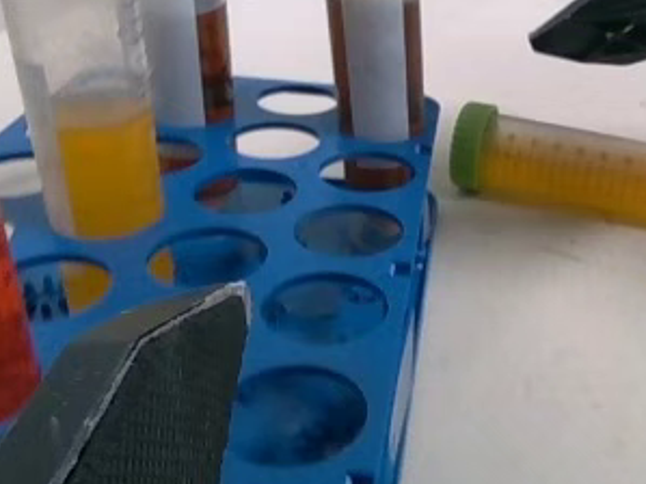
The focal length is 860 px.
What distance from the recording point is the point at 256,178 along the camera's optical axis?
26.0cm

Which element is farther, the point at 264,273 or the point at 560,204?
the point at 560,204

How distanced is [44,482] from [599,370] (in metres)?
0.200

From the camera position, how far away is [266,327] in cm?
18.8

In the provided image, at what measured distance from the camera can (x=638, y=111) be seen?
403mm

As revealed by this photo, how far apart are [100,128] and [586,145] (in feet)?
0.603

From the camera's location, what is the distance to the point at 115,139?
0.215 m

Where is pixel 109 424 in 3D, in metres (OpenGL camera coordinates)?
(-0.017, -0.014, -0.071)

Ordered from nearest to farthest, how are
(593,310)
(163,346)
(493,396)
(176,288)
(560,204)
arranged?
(163,346), (176,288), (493,396), (593,310), (560,204)

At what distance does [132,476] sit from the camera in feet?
0.243

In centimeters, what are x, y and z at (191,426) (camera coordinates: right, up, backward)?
(-1.3, -1.8, -8.6)

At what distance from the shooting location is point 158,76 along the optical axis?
281mm

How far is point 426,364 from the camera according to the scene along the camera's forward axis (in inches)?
9.65

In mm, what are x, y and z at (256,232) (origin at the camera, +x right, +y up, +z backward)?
(-17, 3, -225)

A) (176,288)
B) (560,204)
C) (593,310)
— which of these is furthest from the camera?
(560,204)

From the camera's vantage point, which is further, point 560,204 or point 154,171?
point 560,204

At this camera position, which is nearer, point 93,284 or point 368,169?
point 93,284

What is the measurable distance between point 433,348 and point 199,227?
0.249 ft

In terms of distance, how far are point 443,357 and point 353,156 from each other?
0.069 metres

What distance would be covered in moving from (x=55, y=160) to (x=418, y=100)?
11.4cm

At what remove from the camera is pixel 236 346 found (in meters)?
0.101

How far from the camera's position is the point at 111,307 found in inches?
7.83

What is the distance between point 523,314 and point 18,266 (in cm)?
14.3
